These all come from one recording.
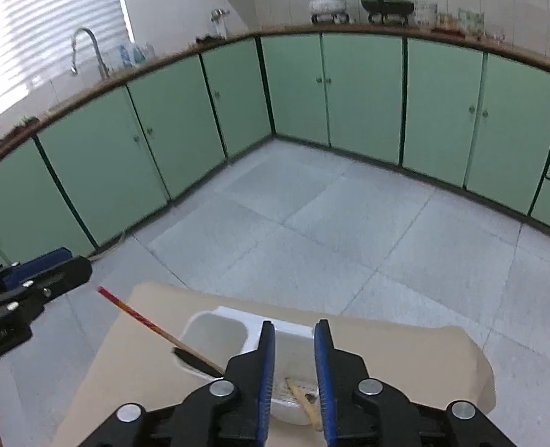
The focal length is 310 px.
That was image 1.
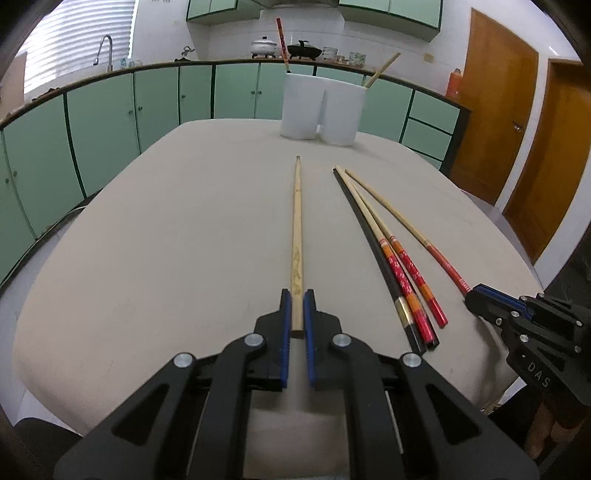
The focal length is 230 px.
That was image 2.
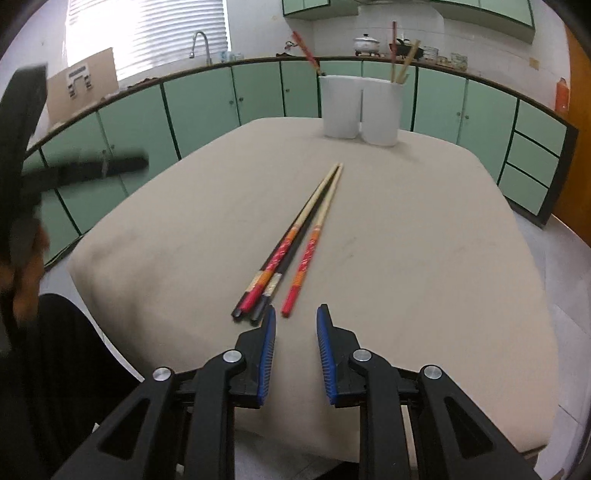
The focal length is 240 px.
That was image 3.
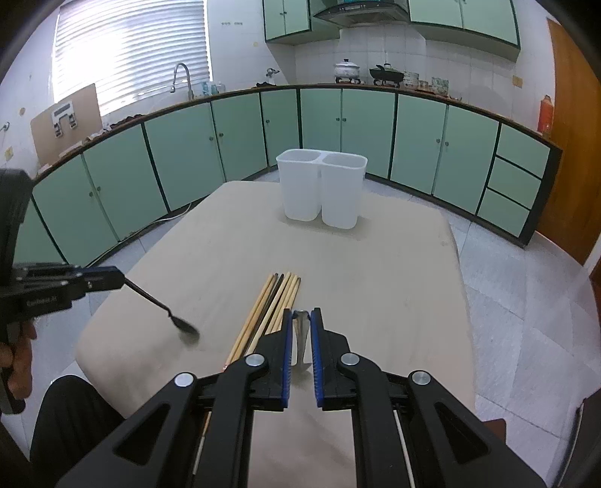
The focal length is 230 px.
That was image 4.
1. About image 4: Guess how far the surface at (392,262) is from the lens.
About 0.34 m.
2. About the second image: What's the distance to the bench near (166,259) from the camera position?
Somewhere near 0.14 m.
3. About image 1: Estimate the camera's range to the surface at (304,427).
About 0.31 m.
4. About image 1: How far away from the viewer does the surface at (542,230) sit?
That's 1.07 m.
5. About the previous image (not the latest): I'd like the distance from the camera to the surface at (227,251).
The depth is 0.19 m.
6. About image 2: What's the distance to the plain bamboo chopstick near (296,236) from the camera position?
The camera is 0.17 m from the plain bamboo chopstick near (296,236).
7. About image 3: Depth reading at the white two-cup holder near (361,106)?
0.36 m.
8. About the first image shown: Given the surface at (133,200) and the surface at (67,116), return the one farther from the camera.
The farther one is the surface at (133,200).
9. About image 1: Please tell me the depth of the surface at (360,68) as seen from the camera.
That's 1.37 m.
